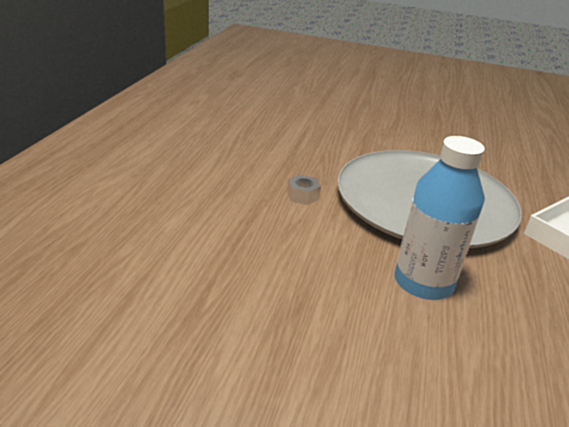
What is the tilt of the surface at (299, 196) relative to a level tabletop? 90°
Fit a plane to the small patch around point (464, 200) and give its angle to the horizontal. 62°
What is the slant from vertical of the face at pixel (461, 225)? 0°
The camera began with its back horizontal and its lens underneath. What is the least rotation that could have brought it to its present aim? 57°
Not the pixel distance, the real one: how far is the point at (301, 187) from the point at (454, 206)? 19.7 cm
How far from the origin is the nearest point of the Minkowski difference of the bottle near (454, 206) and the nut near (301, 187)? 12.5 cm
